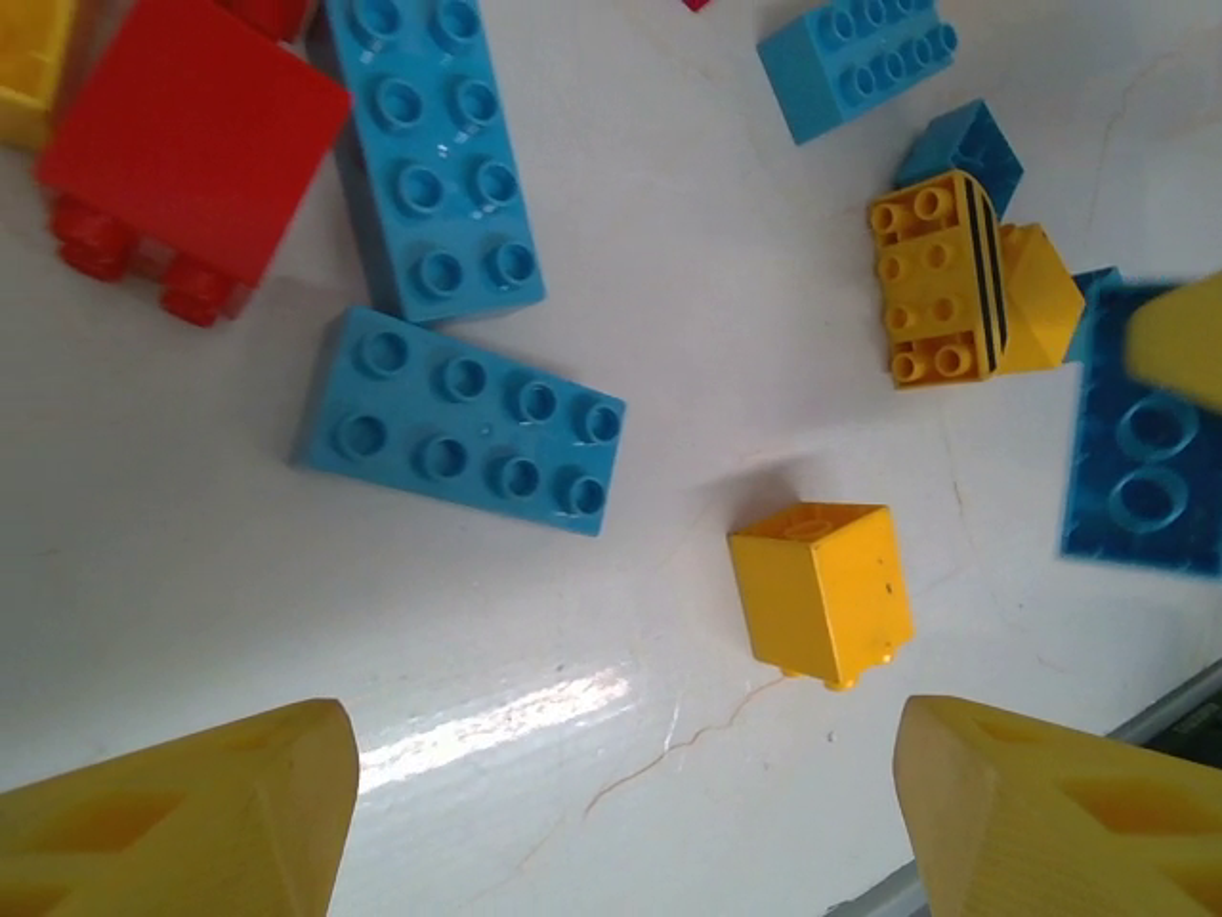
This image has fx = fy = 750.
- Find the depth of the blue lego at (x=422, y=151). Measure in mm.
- About 146 mm.
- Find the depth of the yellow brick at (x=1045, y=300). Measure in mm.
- About 246 mm.
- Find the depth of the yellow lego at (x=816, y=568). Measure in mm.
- About 185 mm.
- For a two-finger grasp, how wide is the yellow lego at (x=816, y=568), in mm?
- About 43 mm.
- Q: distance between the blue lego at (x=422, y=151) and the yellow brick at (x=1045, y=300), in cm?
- About 20.6 cm.
